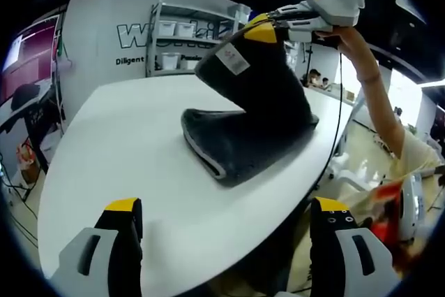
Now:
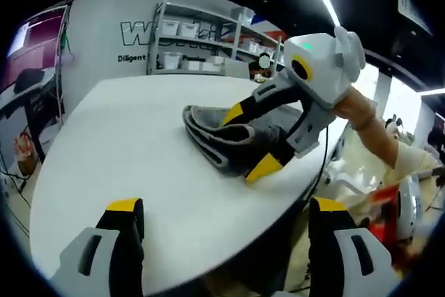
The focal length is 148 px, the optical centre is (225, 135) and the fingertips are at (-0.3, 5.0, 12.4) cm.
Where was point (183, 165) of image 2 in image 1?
[182, 173]
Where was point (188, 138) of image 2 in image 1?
[187, 145]
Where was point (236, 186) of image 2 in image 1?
[237, 191]
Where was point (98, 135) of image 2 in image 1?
[97, 145]
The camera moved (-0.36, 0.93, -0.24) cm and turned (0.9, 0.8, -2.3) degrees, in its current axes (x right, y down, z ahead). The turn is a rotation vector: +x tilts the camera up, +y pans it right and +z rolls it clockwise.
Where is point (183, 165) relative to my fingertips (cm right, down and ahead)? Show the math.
Match in image 1: (182, 173)
Lens distortion: small
With the camera's turn undone = (182, 173) rotated by (-0.9, -0.8, 2.3) degrees = (178, 174)
Disparity in y = 174 − 165 = 9 px, too small to triangulate
Estimated depth ≈ 18.3 cm
Right of the camera ≈ -5.4 cm
Down from the camera ≈ 3.9 cm
From the fingertips = (right, down, depth) − fingertips = (-5.4, 3.9, 18.3) − (-0.3, 5.0, 12.4) = (-5.1, -1.1, 5.9) cm
Between the fingers? no
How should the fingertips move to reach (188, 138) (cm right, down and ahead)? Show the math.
Match in image 1: (187, 145)
Lens distortion: small
With the camera's turn undone = (187, 145) rotated by (-0.9, -0.8, 2.3) degrees = (184, 146)
Disparity in y = 146 − 138 = 8 px, too small to triangulate
Estimated depth ≈ 24.5 cm
Right of the camera = (x − centre x) × depth ÷ focal length = (188 − 225) × 24.5 ÷ 148 = -6.1 cm
Down from the camera = (y − centre y) × depth ÷ focal length = (138 − 135) × 24.5 ÷ 148 = 0.5 cm
From the fingertips = (right, down, depth) − fingertips = (-6.1, 0.5, 24.5) − (-0.3, 5.0, 12.4) = (-5.8, -4.5, 12.1) cm
Between the fingers? no
